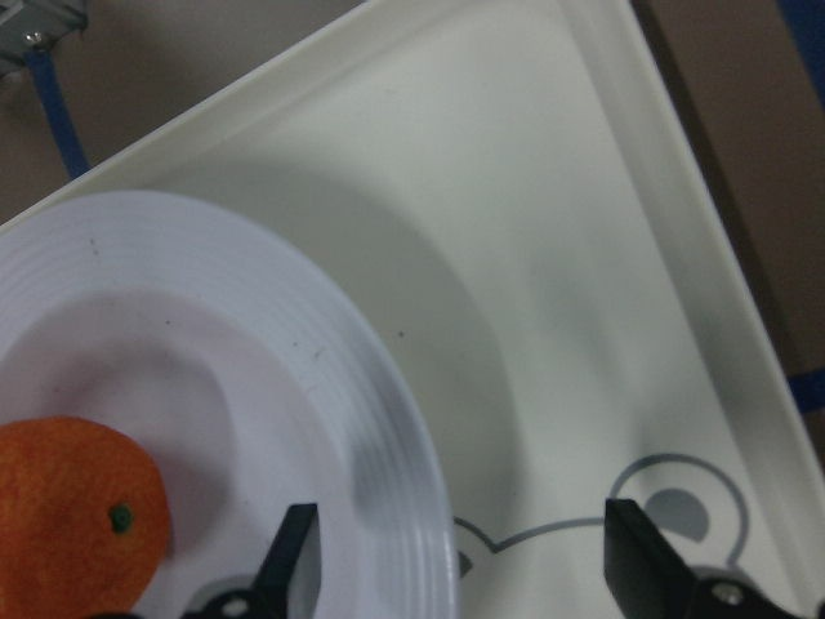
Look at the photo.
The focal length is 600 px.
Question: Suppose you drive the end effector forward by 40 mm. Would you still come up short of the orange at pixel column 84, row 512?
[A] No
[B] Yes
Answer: [A]

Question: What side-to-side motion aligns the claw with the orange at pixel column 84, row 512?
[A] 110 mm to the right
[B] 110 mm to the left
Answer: [B]

